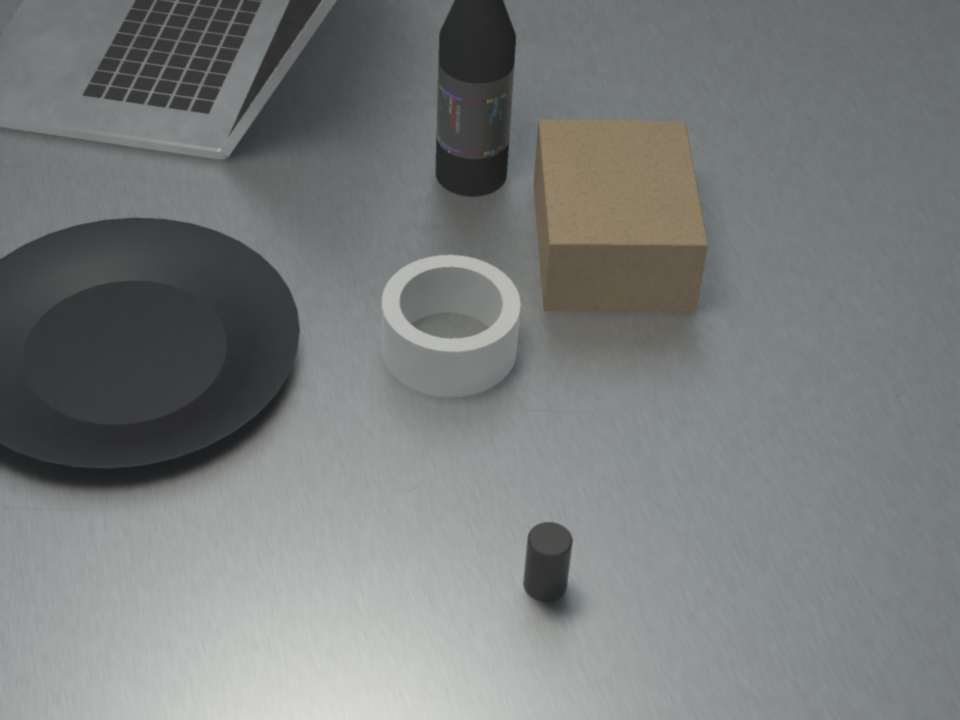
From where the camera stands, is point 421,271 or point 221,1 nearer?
point 421,271

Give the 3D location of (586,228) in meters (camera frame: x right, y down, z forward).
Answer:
(0.080, -0.098, 1.303)

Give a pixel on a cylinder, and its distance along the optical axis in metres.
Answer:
[547,561], 1.116 metres

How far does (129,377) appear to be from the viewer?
1.269m

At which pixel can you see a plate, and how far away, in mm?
(137, 341), 1295 mm

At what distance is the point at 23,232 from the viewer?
1.379 metres

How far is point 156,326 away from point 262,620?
282mm

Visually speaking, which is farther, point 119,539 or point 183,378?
point 183,378

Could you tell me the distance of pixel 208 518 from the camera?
118.6cm

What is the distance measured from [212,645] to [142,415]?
8.07 inches

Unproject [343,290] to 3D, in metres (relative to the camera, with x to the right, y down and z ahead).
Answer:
(-0.106, -0.054, 1.348)

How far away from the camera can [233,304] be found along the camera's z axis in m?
1.320

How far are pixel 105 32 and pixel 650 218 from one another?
55.0 cm

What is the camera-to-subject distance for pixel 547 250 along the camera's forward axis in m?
1.309

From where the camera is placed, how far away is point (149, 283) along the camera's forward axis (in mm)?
1339

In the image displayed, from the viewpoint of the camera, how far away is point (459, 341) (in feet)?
4.090

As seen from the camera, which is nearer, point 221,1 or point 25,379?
point 25,379

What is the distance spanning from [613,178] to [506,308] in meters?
0.151

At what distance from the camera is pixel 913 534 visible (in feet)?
3.943
